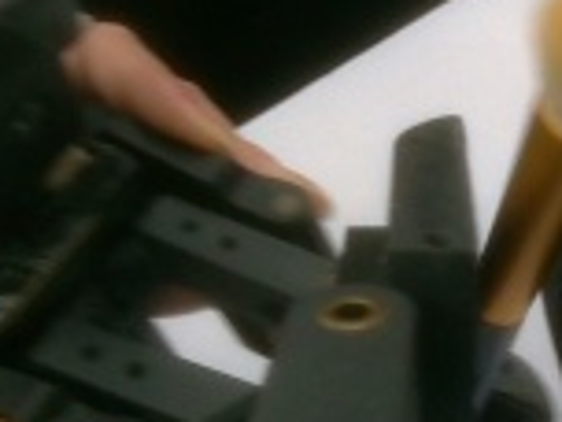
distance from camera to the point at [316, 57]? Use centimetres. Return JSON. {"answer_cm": 100.9}
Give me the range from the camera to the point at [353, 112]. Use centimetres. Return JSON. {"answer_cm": 47.6}
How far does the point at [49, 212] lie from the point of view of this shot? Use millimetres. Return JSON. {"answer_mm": 172}
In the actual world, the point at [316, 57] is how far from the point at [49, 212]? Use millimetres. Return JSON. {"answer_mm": 863}
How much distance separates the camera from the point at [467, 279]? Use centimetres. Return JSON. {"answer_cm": 7.6}
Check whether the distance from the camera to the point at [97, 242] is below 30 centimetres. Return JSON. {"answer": true}
